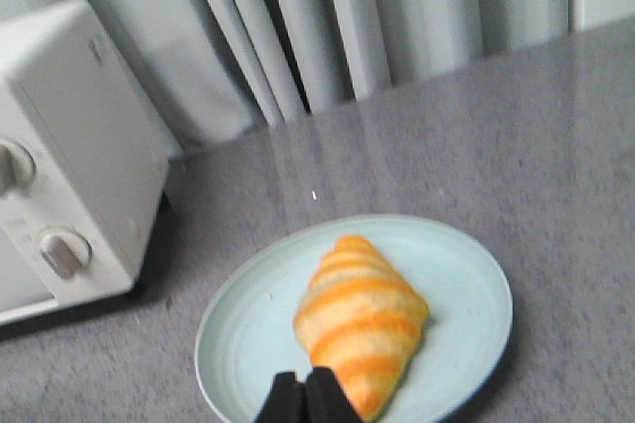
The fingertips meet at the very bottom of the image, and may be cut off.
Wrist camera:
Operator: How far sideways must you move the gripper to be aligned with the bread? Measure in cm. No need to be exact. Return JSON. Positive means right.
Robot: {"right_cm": 3}
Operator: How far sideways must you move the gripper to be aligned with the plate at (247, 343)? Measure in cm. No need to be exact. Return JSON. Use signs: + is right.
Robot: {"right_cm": -4}
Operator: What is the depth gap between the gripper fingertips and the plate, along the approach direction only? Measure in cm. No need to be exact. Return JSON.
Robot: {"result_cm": 25}
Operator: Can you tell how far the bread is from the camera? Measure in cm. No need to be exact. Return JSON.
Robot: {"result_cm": 32}
